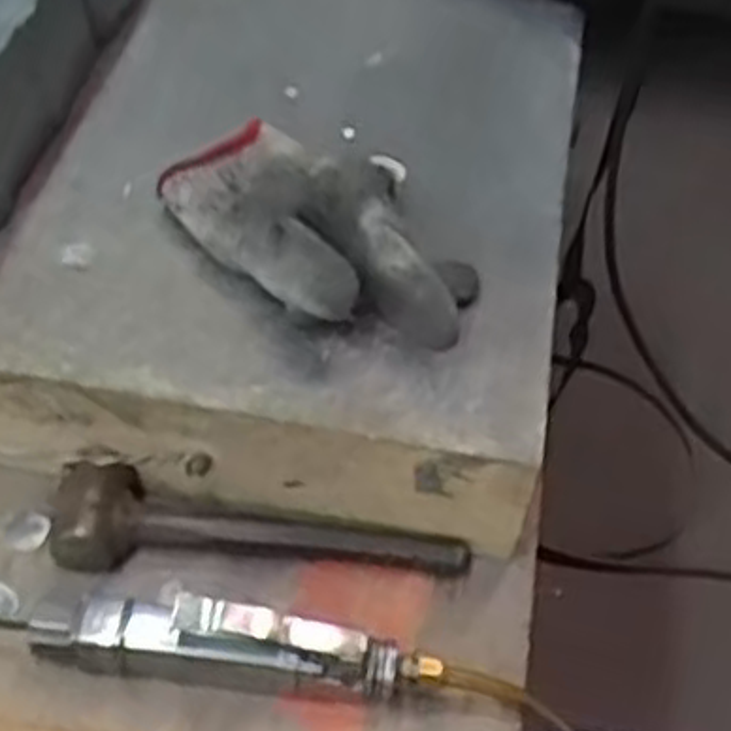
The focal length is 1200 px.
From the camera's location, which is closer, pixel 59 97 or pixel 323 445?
pixel 323 445

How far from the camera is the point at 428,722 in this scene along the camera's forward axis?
0.504 m

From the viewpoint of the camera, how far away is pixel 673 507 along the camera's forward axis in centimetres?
131.9

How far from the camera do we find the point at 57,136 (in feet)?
2.145

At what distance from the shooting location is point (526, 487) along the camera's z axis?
52.5cm

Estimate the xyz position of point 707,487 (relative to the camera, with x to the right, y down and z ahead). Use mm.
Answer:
(366, 131, 1295)

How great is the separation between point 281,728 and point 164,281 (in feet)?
0.727

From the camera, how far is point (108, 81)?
28.18 inches

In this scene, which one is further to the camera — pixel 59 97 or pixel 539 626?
pixel 539 626

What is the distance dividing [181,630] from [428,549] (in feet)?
0.408

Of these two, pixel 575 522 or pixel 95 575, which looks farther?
pixel 575 522

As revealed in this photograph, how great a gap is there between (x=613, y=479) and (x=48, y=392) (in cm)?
84.1

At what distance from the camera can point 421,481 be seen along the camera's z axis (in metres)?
0.528

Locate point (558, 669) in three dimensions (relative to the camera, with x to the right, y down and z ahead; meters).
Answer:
(0.241, 0.381, 1.492)

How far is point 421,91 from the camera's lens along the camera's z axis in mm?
821

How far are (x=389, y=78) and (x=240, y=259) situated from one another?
318 millimetres

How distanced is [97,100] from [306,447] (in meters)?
0.283

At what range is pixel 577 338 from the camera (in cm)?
101.6

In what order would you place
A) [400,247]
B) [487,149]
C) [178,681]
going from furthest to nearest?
[487,149] > [400,247] > [178,681]

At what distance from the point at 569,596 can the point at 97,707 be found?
100.2 centimetres

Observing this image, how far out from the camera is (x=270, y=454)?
0.540m

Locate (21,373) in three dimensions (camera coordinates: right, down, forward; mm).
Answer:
(-155, 4, 535)

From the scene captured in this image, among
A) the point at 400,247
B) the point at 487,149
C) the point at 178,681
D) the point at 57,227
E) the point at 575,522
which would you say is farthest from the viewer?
the point at 575,522
